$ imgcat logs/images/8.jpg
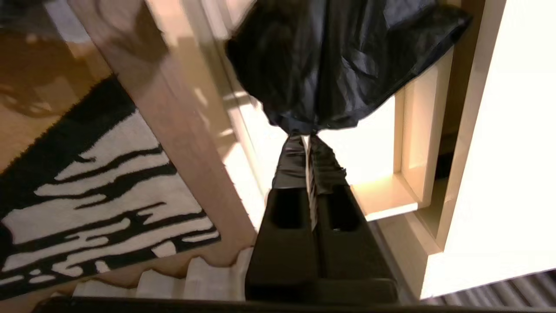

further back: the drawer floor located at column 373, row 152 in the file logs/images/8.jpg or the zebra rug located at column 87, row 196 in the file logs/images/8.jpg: zebra rug
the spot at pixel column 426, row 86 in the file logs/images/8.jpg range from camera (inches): 10.9
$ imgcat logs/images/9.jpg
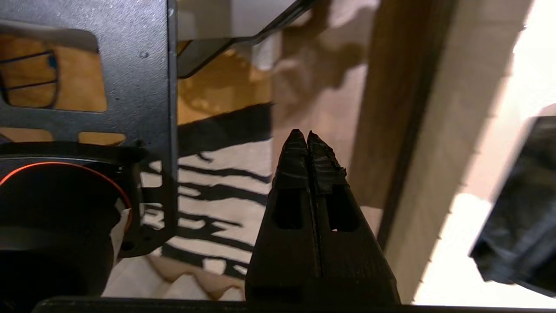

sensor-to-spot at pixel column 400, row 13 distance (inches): 18.9
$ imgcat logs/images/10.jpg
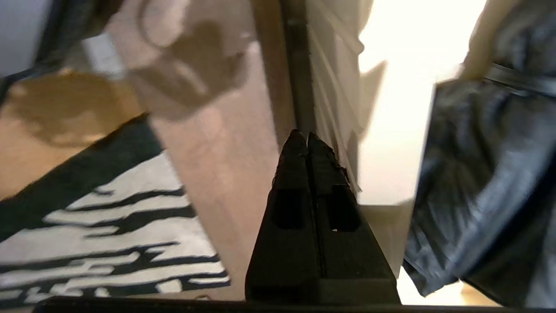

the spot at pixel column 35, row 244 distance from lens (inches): 28.6
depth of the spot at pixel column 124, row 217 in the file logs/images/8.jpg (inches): 31.5
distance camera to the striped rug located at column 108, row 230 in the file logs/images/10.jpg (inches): 27.5
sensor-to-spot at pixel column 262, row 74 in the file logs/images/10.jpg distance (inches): 19.2
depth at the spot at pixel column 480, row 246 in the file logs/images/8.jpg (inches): 13.9
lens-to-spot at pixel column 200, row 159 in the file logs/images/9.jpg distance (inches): 28.9
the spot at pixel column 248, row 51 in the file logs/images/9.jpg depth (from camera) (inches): 22.9
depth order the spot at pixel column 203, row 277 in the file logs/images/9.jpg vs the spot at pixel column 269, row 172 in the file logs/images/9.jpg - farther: spot at pixel column 203, row 277 in the file logs/images/9.jpg
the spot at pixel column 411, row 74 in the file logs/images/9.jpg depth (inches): 20.4
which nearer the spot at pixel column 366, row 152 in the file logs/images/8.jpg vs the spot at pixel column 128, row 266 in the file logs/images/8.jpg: spot at pixel column 366, row 152 in the file logs/images/8.jpg
